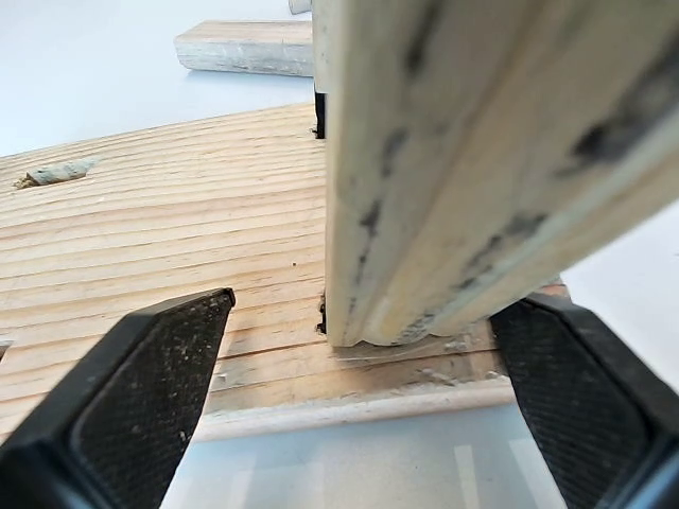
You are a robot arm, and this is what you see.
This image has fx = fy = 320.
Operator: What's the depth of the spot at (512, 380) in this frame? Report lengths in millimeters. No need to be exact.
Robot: 80 mm.
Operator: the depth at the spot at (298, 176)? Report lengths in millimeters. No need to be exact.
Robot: 144 mm.
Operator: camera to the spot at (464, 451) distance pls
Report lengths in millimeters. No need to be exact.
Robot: 100 mm.
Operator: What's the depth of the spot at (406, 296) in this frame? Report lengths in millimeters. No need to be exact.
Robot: 67 mm.
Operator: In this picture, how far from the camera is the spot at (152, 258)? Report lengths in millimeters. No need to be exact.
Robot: 122 mm.
